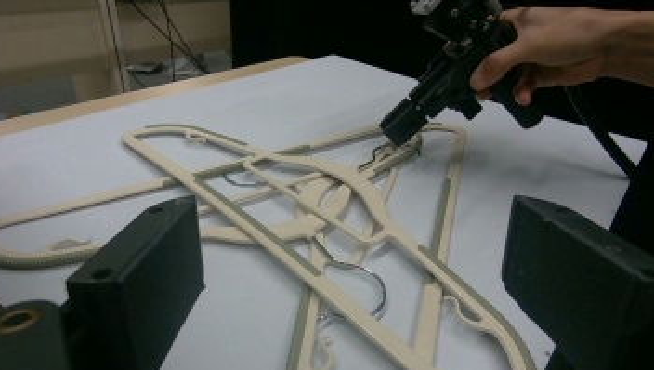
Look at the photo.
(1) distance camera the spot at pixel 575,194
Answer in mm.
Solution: 393 mm
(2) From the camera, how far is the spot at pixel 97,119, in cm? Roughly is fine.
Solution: 44 cm
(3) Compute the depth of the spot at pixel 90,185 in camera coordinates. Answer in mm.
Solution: 336 mm
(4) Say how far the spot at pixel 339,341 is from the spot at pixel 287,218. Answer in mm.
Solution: 119 mm
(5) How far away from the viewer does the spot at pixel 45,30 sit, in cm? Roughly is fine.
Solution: 143 cm
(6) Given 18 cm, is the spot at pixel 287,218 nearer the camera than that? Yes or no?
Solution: no
